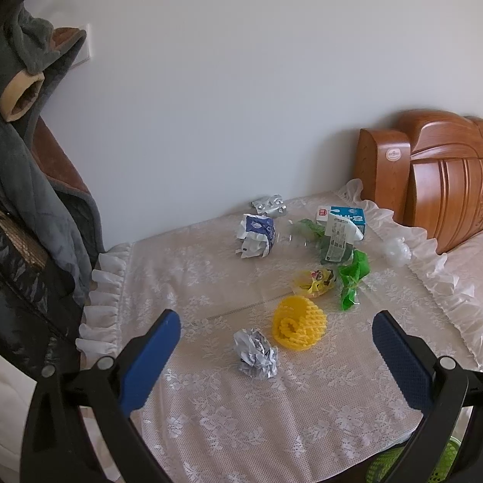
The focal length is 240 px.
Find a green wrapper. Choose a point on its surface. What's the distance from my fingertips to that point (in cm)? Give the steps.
Where the fingertips would meet: at (275, 311), depth ≈ 13.1 cm
Green wrapper: at (351, 280), depth ≈ 36.3 cm
Ahead = object depth - fingertip depth = 36.3 - 13.1 = 23.2 cm
Right of the fingertips ≈ 12.2 cm
Down from the fingertips ≈ 1.3 cm
Straight-line distance = √(ahead² + right² + down²) = √(23.2² + 12.2² + 1.3²) = 26.2 cm
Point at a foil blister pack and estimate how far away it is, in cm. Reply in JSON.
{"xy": [270, 204], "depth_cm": 57.4}
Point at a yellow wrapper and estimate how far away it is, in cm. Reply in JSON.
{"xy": [316, 282], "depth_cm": 37.8}
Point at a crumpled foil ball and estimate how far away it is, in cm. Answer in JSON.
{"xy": [256, 354], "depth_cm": 28.3}
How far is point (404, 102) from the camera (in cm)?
54.5
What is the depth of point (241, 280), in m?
0.434
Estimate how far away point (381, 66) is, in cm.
46.4
